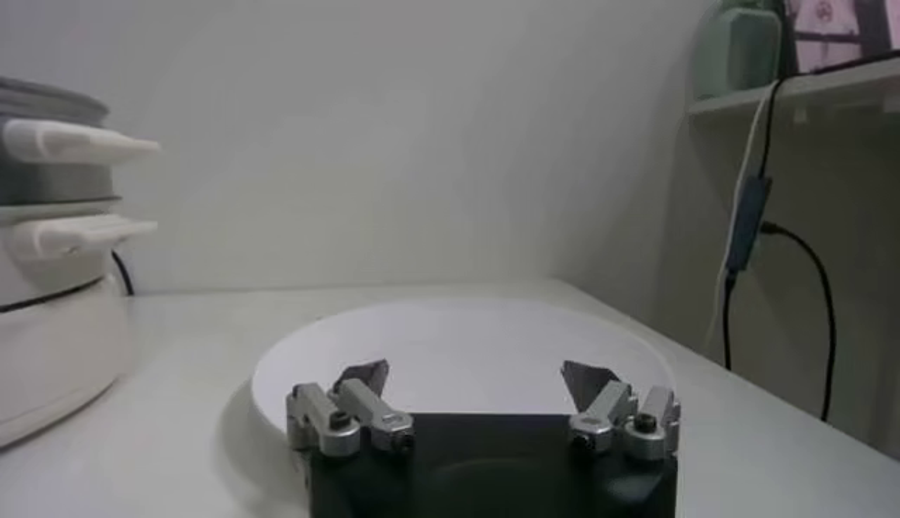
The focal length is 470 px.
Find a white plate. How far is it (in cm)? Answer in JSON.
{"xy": [476, 354], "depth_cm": 43.6}
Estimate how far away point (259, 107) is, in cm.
62.7
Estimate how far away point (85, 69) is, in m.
0.588
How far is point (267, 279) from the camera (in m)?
0.671
